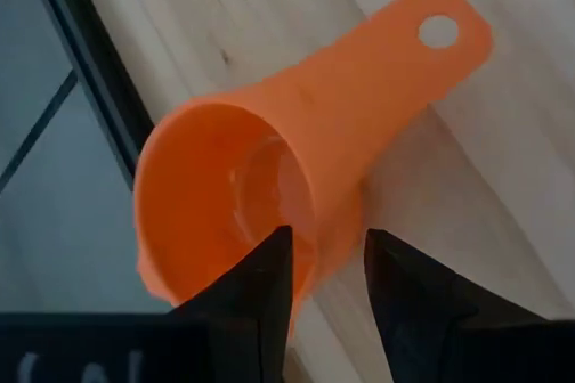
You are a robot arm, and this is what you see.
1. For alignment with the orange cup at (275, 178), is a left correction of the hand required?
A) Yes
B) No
A) Yes
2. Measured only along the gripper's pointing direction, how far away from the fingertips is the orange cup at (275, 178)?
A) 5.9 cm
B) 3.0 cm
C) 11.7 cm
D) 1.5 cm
A) 5.9 cm
